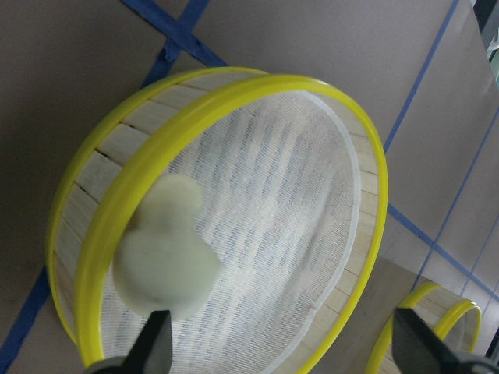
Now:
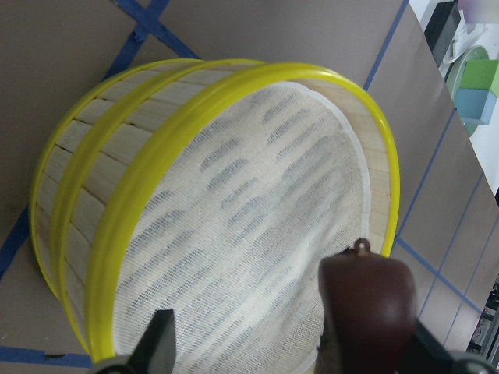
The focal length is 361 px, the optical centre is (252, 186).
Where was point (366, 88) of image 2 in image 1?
[415, 89]
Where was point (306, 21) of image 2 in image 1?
[355, 19]
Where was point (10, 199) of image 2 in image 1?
[27, 257]
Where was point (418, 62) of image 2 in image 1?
[469, 55]
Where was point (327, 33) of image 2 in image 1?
[377, 31]
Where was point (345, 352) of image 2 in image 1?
out of view
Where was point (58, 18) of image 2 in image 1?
[75, 41]
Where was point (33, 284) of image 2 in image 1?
[57, 343]
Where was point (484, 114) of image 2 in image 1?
out of view
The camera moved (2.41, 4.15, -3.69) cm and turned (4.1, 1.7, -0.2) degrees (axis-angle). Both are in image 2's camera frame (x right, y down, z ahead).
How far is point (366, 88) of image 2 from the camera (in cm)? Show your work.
Match in image 1: (415, 89)
Lens distortion: small
Corrected for the turn = (415, 89) rotated by (-4.1, -1.7, 0.2) degrees = (400, 118)
Parallax in x = 400 - 366 = 34 px
Pixels from centre = 400 - 252 = 148 px
Depth = (focal length * move right - pixels from centre * move ahead) / parallax = (361 * 2.41 - 148 * (-3.69)) / 34 = (870.01 - (-546.12)) / 34 = 1416.13 / 34 = 41.7 cm
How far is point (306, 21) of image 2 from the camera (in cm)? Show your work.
Match in image 1: (355, 19)
Lens distortion: small
Corrected for the turn = (355, 19) rotated by (-4.1, -1.7, 0.2) degrees = (341, 51)
Parallax in x = 341 - 306 = 35 px
Pixels from centre = 341 - 252 = 89 px
Depth = (focal length * move right - pixels from centre * move ahead) / parallax = (361 * 2.41 - 89 * (-3.69)) / 35 = (870.01 - (-328.41)) / 35 = 1198.42 / 35 = 34.2 cm
